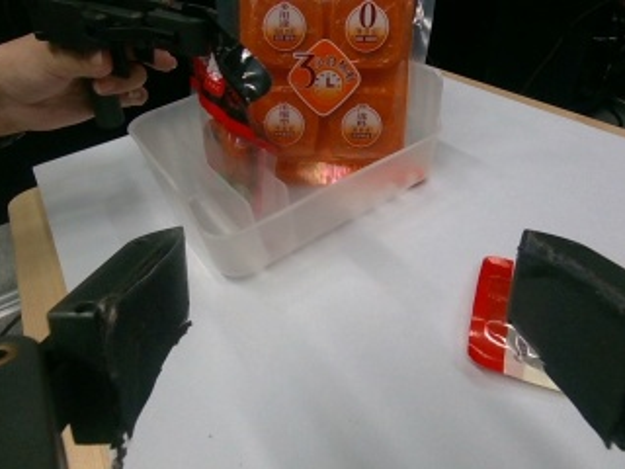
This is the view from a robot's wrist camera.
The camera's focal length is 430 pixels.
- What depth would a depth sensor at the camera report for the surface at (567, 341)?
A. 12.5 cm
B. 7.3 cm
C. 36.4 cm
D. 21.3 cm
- B.
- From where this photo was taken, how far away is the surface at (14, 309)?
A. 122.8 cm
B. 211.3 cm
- A.
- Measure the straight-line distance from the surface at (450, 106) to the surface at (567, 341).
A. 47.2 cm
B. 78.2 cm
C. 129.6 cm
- A.
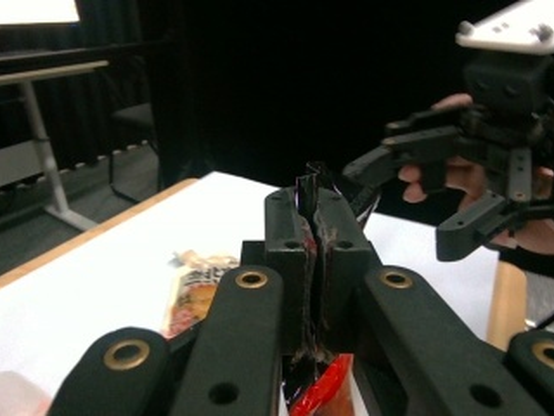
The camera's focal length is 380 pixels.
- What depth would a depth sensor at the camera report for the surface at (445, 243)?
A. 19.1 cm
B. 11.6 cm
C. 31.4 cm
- A.
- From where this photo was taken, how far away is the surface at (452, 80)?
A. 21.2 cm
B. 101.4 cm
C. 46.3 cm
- B.
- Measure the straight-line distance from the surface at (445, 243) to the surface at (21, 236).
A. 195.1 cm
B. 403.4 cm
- A.
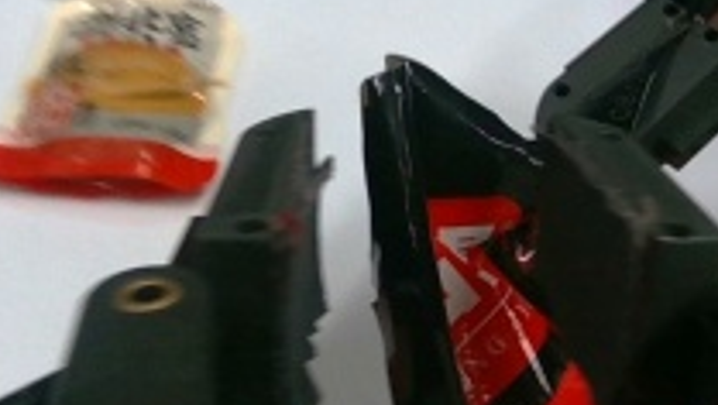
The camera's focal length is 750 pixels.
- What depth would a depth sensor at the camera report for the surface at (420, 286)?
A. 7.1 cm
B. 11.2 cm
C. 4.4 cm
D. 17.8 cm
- B.
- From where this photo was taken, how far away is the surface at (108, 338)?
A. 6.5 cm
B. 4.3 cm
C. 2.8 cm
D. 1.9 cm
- A.
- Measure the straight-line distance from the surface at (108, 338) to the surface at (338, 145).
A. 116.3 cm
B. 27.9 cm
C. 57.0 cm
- B.
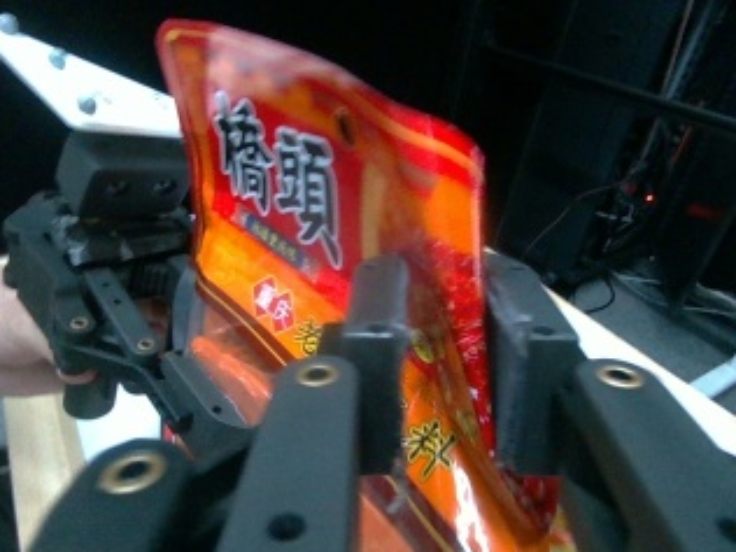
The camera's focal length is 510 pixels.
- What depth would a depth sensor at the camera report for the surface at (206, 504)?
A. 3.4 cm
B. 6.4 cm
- B.
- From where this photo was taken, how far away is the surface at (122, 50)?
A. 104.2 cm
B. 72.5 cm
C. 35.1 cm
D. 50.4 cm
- A.
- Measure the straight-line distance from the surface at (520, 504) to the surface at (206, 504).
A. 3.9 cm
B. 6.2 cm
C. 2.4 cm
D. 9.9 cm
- B.
